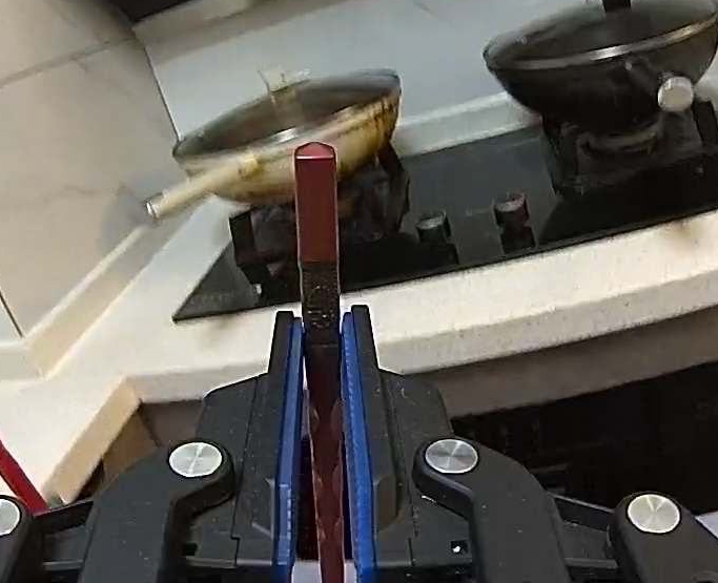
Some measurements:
deeper object, the dark red chopstick at column 318, row 222 vs the spot at column 595, row 229 - The spot at column 595, row 229.
distance from camera to the spot at column 350, row 328 - 0.12 meters.
the spot at column 650, row 233 depth from viewpoint - 0.63 meters.
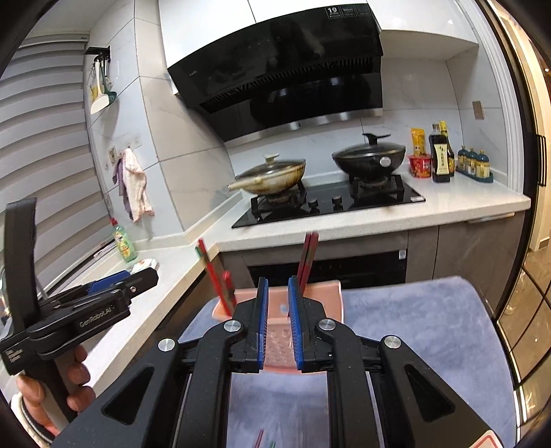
deeper object, the spot at column 246, row 211 vs the spot at column 360, row 264 - The spot at column 246, row 211.
distance from camera to the spot at column 221, row 89 - 0.75 meters.
the spot at column 208, row 89 depth from viewpoint - 0.75 meters.
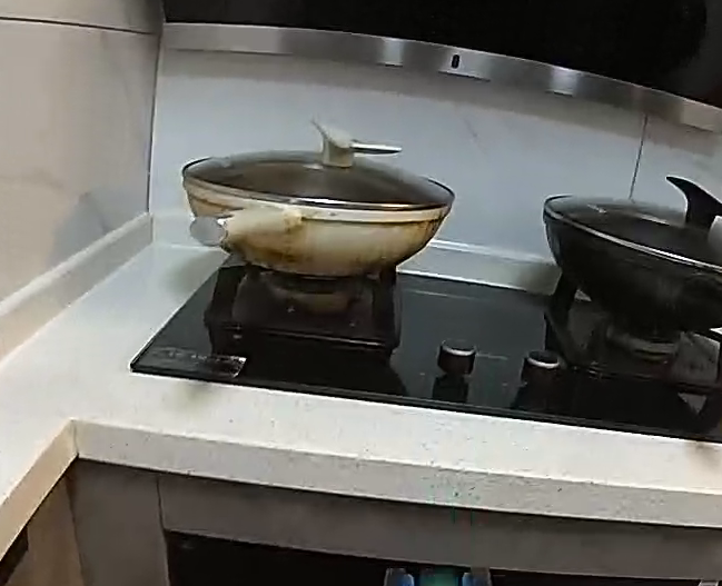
deeper object, the white L-shaped counter at column 436, row 467 vs the black pan at column 659, row 245 - The black pan.
distance from camera to the tan wok at column 314, row 222 - 0.68 meters.
the spot at column 437, row 217 depth from viewpoint - 0.76 meters.
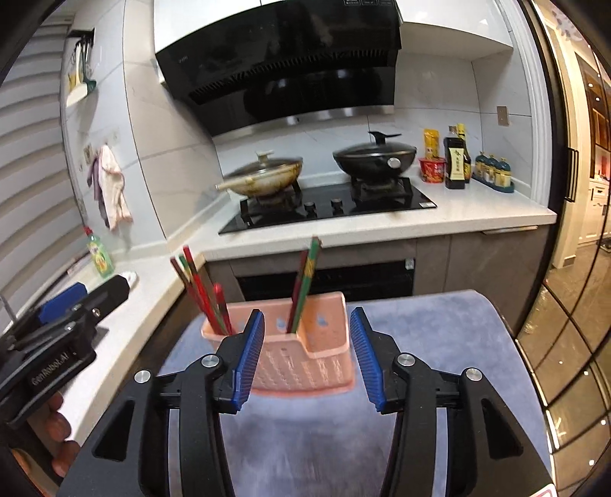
deeper object, the pink basket at column 305, row 363 vs the spot at column 420, row 311 - The spot at column 420, row 311.
distance from camera to the blue mat at column 438, row 344 - 0.34 meters.
the spot at column 409, row 99 depth from viewpoint - 0.88 meters.
